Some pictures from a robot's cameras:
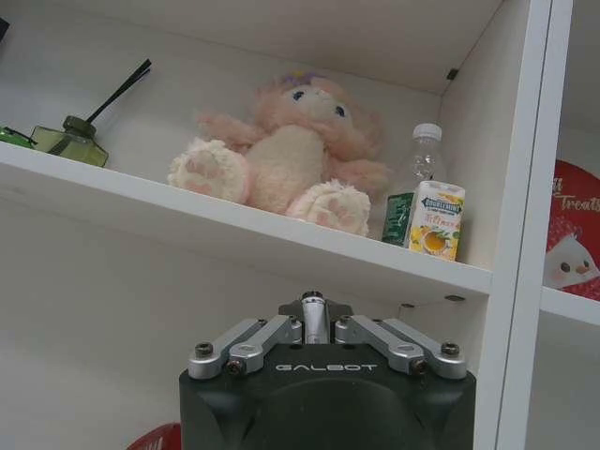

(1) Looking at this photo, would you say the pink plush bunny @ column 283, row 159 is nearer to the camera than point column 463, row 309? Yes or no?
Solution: No.
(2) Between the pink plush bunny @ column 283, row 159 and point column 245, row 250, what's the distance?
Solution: The distance is about 11.3 centimeters.
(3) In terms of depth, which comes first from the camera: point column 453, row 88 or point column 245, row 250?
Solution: Going with point column 245, row 250.
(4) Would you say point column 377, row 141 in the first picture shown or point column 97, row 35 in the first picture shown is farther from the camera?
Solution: Looks like point column 97, row 35 in the first picture shown.
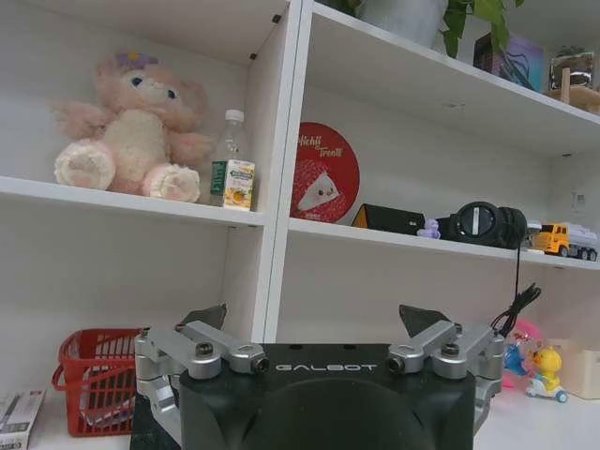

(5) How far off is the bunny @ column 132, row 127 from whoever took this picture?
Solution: 58.7 centimeters.
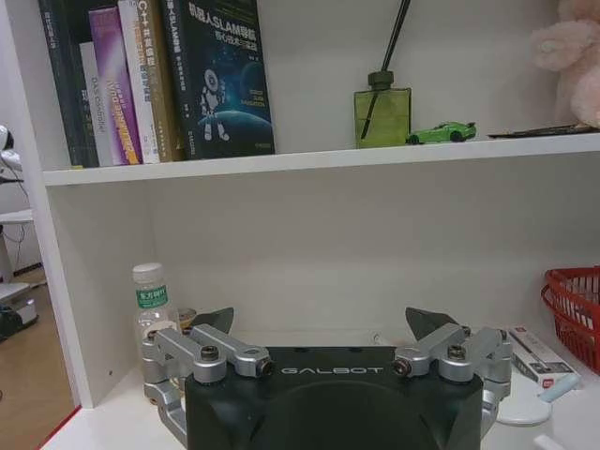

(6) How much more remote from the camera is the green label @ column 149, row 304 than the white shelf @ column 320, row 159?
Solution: 11.0 centimeters behind.
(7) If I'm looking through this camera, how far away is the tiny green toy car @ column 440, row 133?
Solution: The camera is 45.2 centimeters from the tiny green toy car @ column 440, row 133.
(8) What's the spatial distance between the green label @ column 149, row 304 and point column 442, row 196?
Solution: Straight line: 50.5 centimeters.
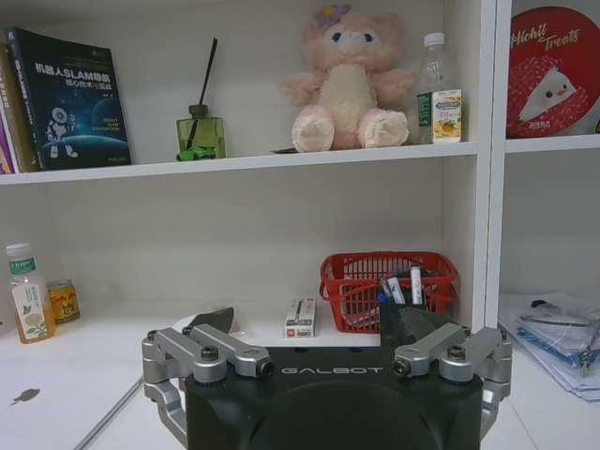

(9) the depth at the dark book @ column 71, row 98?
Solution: Depth: 76.7 centimeters.
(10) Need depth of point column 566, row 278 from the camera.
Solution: 80.5 centimeters from the camera.
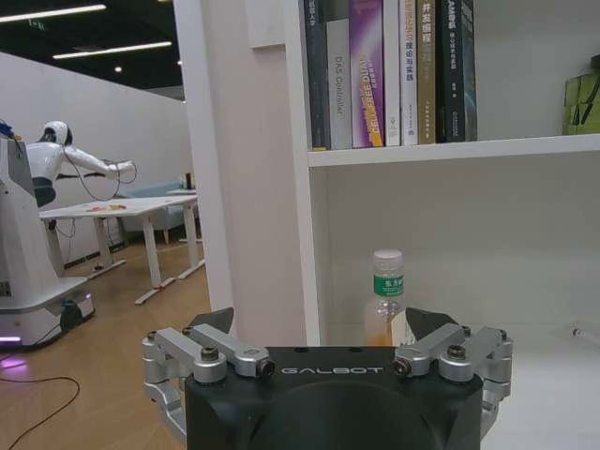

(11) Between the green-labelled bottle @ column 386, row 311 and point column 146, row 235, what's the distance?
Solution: 284.0 centimeters or so.
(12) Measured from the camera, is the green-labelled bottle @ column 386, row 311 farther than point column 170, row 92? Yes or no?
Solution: No.
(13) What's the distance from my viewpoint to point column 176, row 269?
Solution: Roughly 356.7 centimeters from the viewpoint.
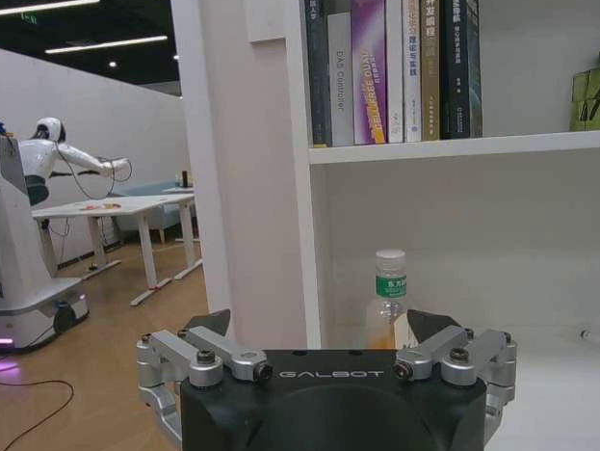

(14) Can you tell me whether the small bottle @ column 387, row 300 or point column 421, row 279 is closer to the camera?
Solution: The small bottle @ column 387, row 300 is nearer the lens.
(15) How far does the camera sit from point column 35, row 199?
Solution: Roughly 235.4 centimeters from the viewpoint.
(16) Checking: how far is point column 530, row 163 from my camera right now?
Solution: I'd say 65.3 centimeters.
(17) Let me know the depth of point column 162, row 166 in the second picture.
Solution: Its depth is about 54.1 centimeters.
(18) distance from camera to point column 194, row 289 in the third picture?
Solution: Estimated at 75.3 centimeters.
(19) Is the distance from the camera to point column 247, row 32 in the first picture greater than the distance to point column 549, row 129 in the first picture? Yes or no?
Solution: Yes.
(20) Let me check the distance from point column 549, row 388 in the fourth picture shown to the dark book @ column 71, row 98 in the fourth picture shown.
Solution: approx 98.3 centimeters
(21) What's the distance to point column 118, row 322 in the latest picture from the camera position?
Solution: 255.3 centimeters.
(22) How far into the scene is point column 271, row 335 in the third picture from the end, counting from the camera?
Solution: That's 74.6 centimeters.
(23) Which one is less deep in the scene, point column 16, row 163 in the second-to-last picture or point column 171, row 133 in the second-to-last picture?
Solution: The nearer one is point column 16, row 163 in the second-to-last picture.
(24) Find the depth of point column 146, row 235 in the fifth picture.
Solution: Around 300.5 centimeters.
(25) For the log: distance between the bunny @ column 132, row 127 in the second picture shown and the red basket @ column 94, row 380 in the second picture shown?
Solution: Close to 38.3 centimeters.
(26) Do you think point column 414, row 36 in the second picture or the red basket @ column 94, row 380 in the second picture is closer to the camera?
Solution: That's the red basket @ column 94, row 380 in the second picture.
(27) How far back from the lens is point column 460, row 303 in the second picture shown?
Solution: 100.5 centimeters from the camera.
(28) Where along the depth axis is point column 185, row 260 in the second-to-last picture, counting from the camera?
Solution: Roughly 382.2 centimeters.
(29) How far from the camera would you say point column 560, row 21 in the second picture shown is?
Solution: It's roughly 97.3 centimeters from the lens.
